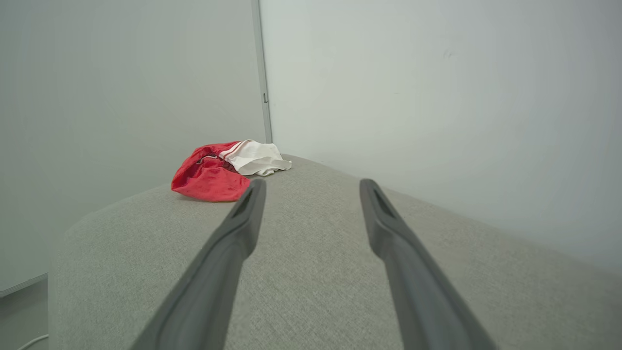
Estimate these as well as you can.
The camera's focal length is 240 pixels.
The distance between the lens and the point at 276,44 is 84.7 centimetres.
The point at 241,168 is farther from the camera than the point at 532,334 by 27.9 centimetres.
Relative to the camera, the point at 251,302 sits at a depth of 23.9 centimetres.
